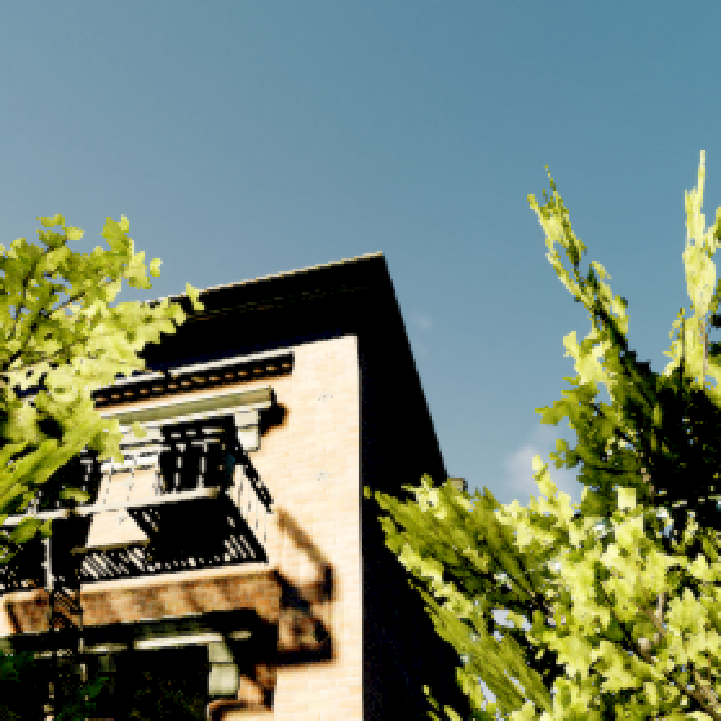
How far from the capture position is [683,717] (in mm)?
5100

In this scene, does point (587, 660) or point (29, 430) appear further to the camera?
point (29, 430)

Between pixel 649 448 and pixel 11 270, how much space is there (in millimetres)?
4639

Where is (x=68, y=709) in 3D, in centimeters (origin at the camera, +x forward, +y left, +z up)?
(467, 173, -206)

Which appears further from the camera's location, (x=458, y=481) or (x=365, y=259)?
(x=458, y=481)

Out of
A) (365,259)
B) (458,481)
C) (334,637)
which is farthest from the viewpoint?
(458,481)

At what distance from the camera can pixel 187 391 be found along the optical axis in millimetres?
10915

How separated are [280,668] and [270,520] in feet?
6.14

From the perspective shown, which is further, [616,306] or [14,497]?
[616,306]

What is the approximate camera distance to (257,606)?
8482mm

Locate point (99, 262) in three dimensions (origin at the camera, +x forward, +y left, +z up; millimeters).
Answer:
(5265, 1703, 620)

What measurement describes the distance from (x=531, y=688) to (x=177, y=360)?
6.98 metres

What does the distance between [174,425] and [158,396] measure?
0.81 meters

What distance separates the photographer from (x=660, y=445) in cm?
614

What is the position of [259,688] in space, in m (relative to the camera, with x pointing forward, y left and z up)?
(7.86, 1.00, -3.21)

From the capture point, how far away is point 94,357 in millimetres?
5495

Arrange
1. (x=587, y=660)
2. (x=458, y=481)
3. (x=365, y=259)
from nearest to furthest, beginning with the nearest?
(x=587, y=660) → (x=365, y=259) → (x=458, y=481)

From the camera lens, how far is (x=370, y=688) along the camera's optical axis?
7721mm

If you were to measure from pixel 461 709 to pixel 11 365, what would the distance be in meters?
13.6

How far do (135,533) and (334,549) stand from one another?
261 cm

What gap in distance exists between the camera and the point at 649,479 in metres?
6.33

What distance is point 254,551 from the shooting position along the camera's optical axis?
28.4 ft

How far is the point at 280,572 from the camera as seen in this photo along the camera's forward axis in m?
8.69
